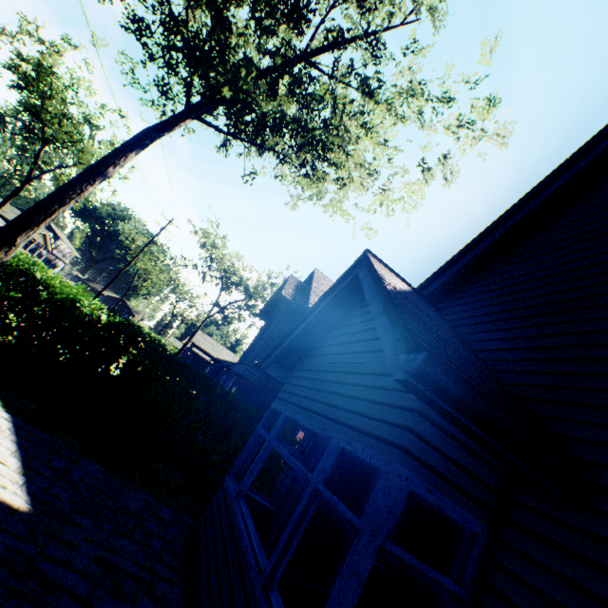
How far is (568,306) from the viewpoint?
11.1 ft

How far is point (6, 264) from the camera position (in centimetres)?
756

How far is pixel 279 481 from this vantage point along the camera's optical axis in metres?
6.41

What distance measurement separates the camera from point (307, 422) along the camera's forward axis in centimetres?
425

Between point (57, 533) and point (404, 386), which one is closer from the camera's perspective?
point (404, 386)

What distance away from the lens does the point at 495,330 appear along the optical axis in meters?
4.06

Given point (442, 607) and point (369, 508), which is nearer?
point (369, 508)

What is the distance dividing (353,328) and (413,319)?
237 cm

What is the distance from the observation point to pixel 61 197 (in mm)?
8039

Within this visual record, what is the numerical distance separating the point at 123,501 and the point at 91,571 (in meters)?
1.75

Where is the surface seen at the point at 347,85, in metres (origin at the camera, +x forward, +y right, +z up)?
(11.45, 1.63, 8.25)

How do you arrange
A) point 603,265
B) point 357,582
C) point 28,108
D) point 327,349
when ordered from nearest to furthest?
point 357,582 < point 603,265 < point 327,349 < point 28,108

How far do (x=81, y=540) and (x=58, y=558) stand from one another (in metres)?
0.45

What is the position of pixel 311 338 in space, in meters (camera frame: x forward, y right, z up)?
(6.18, 0.14, -0.71)

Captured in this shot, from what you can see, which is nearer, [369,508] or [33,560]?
[369,508]

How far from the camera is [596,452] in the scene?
2375mm

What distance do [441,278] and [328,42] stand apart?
9615 mm

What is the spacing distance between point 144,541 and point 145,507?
0.93 metres

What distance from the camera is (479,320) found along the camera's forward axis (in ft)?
14.6

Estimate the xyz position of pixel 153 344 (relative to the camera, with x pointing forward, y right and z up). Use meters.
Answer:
(8.38, -4.15, -1.11)

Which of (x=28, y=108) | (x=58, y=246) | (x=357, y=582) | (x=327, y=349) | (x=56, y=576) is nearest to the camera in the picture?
(x=357, y=582)

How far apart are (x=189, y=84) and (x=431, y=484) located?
11466 mm

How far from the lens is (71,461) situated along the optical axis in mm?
5047
